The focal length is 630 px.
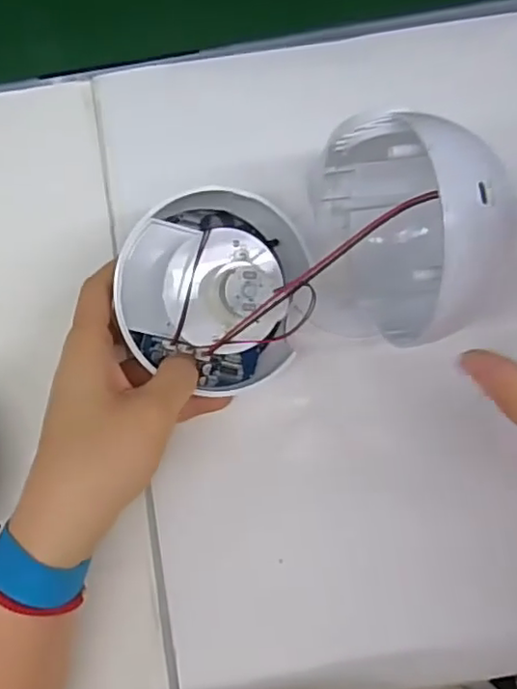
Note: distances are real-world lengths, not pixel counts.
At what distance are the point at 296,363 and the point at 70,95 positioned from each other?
0.215m

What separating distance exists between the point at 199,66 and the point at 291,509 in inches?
10.99

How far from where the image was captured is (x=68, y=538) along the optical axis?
27.0cm

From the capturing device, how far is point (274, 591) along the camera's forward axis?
378mm

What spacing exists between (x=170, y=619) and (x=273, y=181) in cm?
26.2

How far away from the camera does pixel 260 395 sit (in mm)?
393

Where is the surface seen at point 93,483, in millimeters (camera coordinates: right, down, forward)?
(-74, 62, 277)

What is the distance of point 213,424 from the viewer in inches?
15.30

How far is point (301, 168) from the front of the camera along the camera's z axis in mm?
391

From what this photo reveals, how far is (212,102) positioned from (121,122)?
5.9 cm

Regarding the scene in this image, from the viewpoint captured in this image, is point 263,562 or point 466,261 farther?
point 263,562

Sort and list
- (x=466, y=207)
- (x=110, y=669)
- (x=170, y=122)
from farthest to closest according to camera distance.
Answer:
(x=170, y=122), (x=110, y=669), (x=466, y=207)

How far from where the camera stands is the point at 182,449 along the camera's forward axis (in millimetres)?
383

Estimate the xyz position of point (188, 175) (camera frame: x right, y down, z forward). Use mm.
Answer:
(-44, -105, 388)

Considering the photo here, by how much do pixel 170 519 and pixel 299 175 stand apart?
22.1 centimetres

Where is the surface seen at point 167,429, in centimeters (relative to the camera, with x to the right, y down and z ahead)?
(-4.3, 4.0, 29.3)

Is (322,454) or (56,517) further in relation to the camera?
(322,454)

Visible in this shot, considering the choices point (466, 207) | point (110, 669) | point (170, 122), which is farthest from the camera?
point (170, 122)

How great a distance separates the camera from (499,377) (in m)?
0.279

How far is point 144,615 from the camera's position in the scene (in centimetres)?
35.2

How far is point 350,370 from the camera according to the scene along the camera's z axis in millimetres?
391

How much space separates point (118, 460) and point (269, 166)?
0.686 feet

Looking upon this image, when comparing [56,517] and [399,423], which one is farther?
[399,423]
